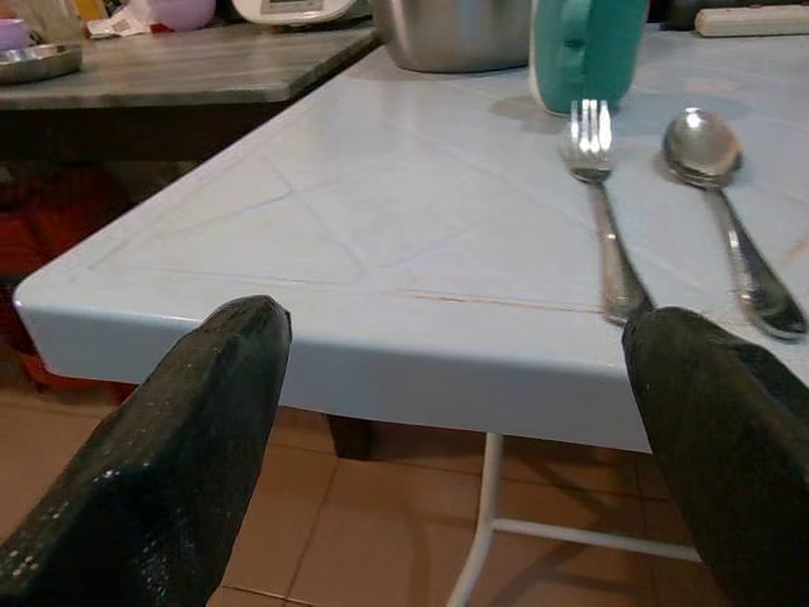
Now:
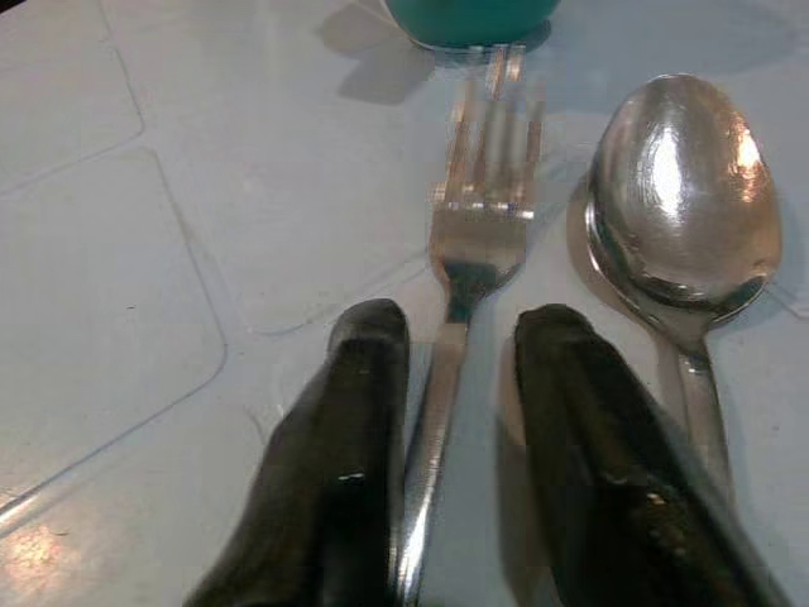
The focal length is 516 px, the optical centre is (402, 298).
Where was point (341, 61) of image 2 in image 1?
[513, 121]
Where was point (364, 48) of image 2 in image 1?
[522, 116]
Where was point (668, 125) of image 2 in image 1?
[694, 123]
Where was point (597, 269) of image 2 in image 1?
[671, 176]
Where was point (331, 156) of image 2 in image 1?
[532, 151]
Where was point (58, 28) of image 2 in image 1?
[336, 114]
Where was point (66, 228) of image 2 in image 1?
[422, 174]
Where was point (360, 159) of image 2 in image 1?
[548, 152]
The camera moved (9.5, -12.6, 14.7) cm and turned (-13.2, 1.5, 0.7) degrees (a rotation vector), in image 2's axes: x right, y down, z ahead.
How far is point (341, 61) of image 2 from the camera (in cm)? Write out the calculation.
In image 1: (513, 121)
Lens distortion: small
Corrected for the turn = (513, 121) rotated by (13.2, -1.5, -0.7) degrees = (508, -26)
Disparity in x = 508 - 341 = 167 px
Pixels from centre = 508 - 402 = 106 px
Depth = (focal length × move right - pixels from centre × move ahead) / disparity = (516 × 9.5 - 106 × 14.7) / 167 = (4902 - 1558.2) / 167 = 3343.8 / 167 = 20.0 cm
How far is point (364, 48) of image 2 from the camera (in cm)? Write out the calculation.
In image 1: (522, 116)
Lens distortion: small
Corrected for the turn = (522, 116) rotated by (13.2, -1.5, -0.7) degrees = (518, -32)
Disparity in x = 518 - 364 = 154 px
Pixels from centre = 518 - 402 = 116 px
Depth = (focal length × move right - pixels from centre × move ahead) / disparity = (516 × 9.5 - 116 × 14.7) / 154 = (4902 - 1705.2) / 154 = 3196.8 / 154 = 20.8 cm
